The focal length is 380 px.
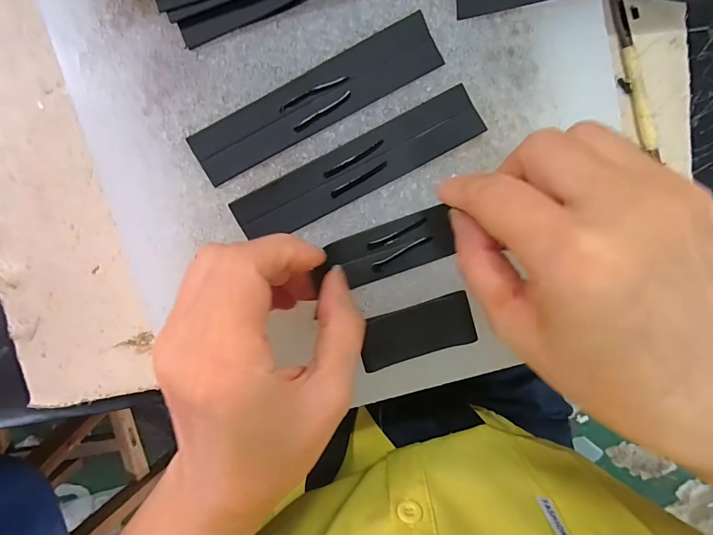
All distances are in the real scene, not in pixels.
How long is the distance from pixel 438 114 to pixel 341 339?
117 mm

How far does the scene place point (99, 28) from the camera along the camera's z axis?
0.178 metres

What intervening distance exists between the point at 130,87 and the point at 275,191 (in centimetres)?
8.4

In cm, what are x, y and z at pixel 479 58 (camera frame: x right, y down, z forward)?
(5.9, -10.0, 18.4)

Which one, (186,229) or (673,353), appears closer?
(673,353)

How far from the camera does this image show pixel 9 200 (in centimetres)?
20.7

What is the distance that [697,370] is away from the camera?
0.362 ft

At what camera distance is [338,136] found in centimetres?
18.7

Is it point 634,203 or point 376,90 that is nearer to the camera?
point 634,203

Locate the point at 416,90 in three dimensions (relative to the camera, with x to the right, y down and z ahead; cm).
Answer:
(2.9, -8.6, 18.5)

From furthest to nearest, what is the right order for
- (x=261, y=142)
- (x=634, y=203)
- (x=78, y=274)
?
1. (x=78, y=274)
2. (x=261, y=142)
3. (x=634, y=203)

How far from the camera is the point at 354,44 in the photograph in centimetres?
18.1

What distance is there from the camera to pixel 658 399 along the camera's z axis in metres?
0.115

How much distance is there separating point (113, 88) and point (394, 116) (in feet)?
0.444

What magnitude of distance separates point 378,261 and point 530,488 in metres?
0.150

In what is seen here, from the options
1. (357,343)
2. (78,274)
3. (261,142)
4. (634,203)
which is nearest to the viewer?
(634,203)

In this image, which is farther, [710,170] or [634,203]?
[710,170]

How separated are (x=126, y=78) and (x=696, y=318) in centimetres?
24.4

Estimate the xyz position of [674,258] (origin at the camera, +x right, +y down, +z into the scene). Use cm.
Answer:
(8.9, -0.2, 10.7)

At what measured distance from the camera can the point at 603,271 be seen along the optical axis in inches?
4.16

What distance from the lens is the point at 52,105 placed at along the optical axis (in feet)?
0.662

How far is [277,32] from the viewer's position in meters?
0.181

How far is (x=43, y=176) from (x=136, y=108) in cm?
7.2
